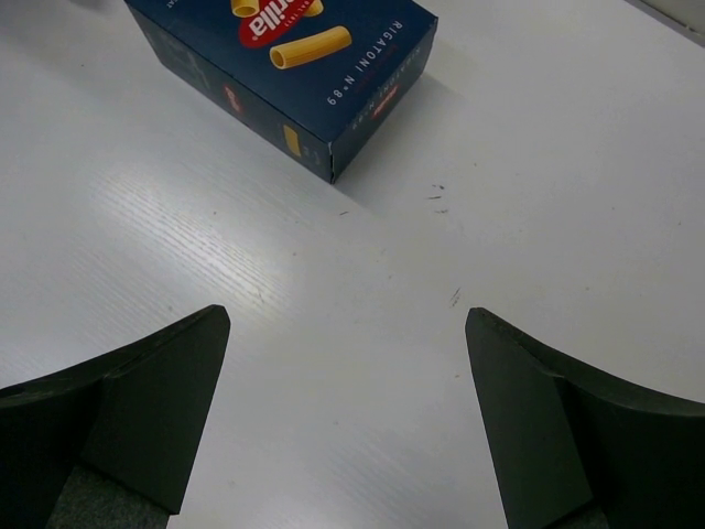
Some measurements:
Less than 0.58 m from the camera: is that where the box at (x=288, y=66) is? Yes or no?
Yes.

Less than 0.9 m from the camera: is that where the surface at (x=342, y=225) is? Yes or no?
Yes.

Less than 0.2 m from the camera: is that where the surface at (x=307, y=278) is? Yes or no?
No.

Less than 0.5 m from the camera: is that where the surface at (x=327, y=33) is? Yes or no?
Yes.

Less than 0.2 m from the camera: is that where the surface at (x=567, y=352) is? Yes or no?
No.

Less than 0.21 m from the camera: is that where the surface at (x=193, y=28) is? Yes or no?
No.

